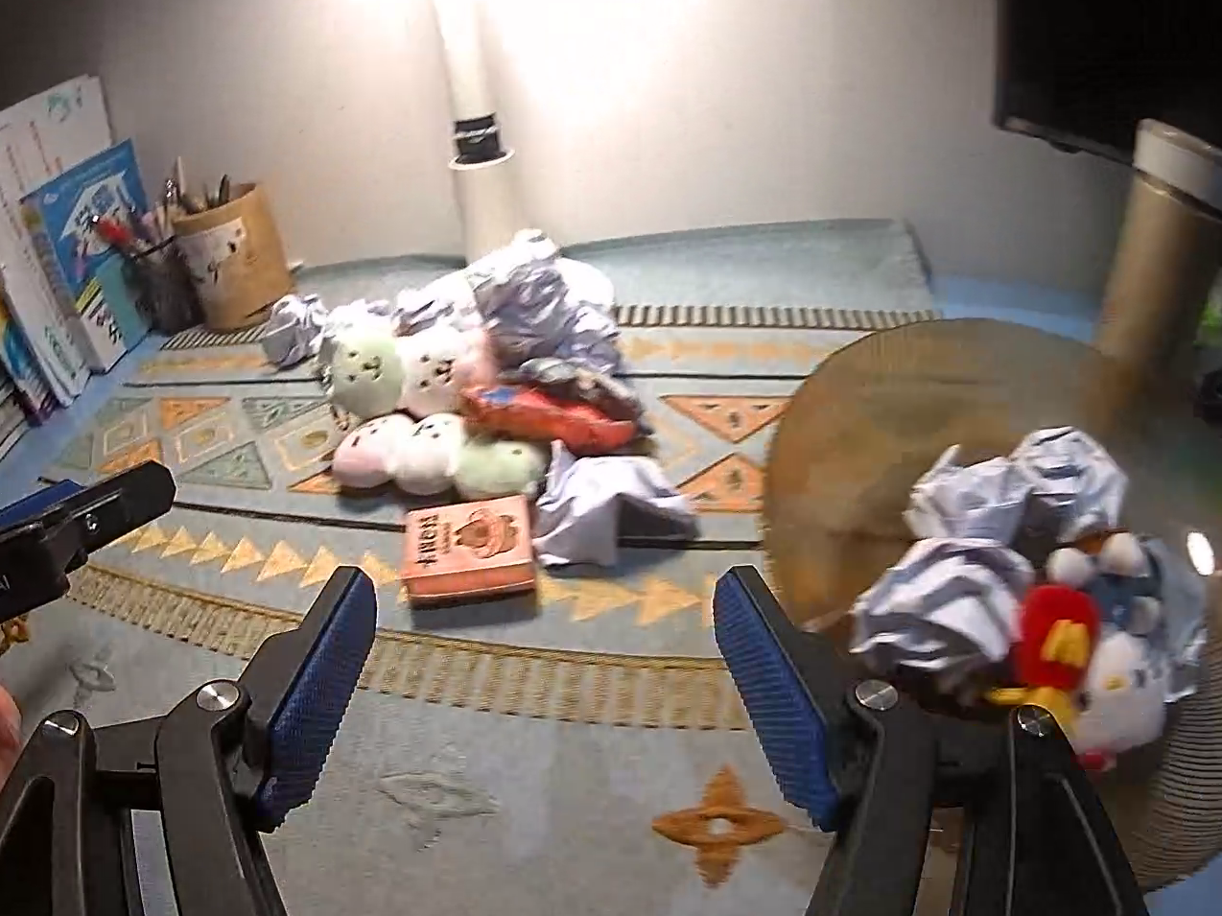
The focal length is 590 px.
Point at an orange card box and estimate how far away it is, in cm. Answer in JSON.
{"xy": [461, 549], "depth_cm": 24.8}
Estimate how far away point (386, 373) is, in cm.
30.9
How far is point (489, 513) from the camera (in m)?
0.263
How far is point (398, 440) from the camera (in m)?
0.298
